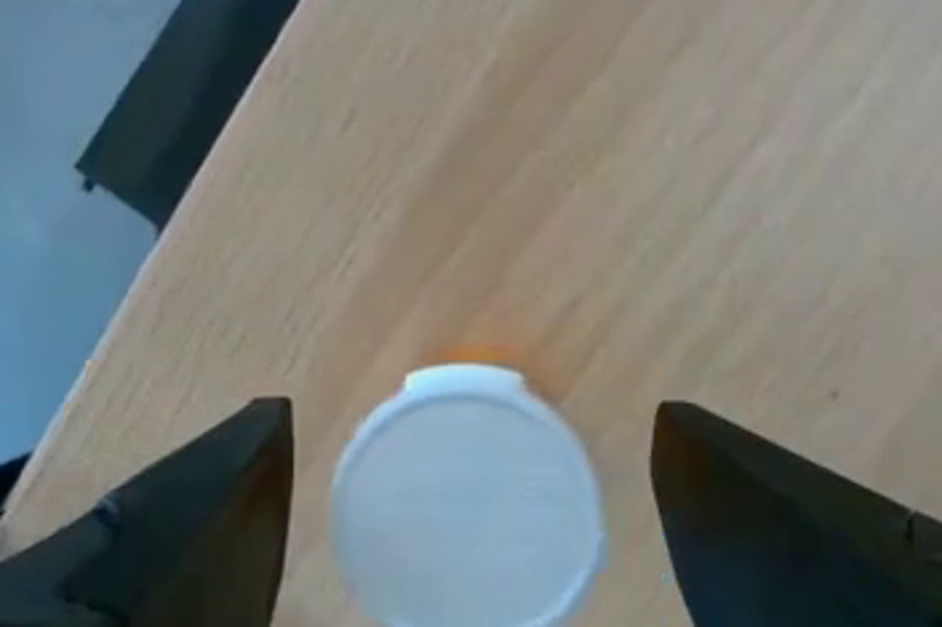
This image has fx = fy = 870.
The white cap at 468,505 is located 3 centimeters from the end effector's fingertips.
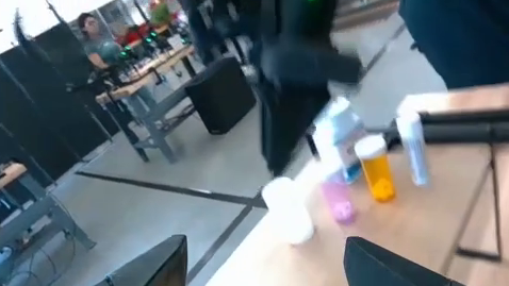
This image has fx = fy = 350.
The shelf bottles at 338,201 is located 26 centimeters from the end effector's fingertips.
